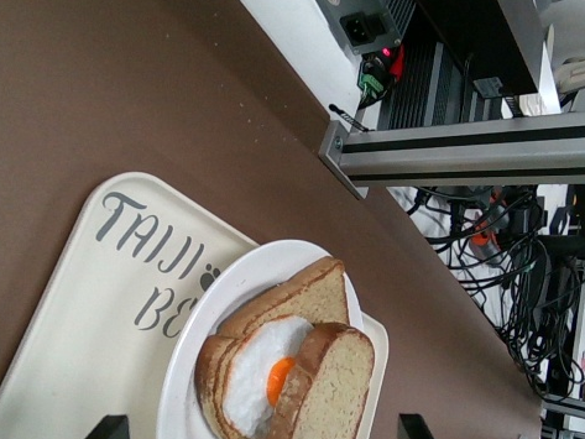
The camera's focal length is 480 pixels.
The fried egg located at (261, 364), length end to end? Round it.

0.08 meters.

